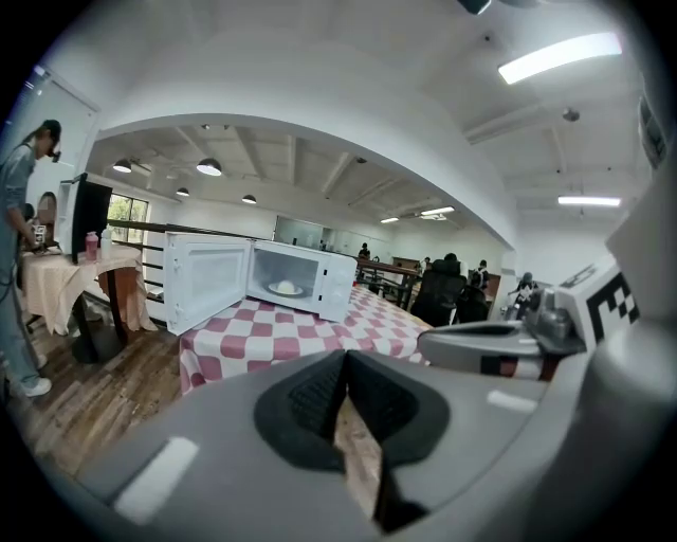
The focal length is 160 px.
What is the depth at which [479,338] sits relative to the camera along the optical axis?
0.334 ft

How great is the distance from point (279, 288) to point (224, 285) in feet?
0.762

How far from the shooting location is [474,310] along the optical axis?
55.71 inches

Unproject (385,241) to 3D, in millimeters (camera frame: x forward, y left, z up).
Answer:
(5449, -1577, 1001)

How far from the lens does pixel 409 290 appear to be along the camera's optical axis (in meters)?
1.969

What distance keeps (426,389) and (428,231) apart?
6.366 m

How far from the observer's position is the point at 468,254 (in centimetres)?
422.8

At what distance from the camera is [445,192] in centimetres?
193.9

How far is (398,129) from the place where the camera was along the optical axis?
5.088 ft

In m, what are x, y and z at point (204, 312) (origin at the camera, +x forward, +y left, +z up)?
(0.382, 0.404, -0.127)

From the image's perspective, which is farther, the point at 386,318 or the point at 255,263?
the point at 386,318

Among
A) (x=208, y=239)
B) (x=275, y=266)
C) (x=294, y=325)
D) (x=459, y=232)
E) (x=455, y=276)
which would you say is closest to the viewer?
(x=208, y=239)

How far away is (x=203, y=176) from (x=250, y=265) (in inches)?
237.86

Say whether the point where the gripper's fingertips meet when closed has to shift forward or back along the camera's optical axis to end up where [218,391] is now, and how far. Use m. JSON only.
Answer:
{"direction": "back", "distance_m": 0.062}

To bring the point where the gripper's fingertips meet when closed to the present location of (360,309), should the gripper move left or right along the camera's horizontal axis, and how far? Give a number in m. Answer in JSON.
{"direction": "right", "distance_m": 0.094}

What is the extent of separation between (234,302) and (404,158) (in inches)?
86.81

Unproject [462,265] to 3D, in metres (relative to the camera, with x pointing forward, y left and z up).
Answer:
(1.488, -1.324, 0.056)

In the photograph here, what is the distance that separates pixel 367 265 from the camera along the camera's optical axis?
4.748 ft

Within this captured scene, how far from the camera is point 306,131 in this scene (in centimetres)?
132.6

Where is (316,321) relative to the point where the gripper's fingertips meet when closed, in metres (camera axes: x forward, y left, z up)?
(0.487, 0.100, -0.144)

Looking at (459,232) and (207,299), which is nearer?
(207,299)

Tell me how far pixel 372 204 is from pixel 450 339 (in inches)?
233.18

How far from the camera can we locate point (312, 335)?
1.618 ft

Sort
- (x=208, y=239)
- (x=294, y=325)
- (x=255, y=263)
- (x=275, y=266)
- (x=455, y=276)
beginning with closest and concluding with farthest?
(x=208, y=239), (x=294, y=325), (x=255, y=263), (x=275, y=266), (x=455, y=276)

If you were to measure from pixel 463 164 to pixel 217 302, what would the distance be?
3456 millimetres

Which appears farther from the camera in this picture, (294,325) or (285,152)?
(285,152)

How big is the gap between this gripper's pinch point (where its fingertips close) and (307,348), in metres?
0.370
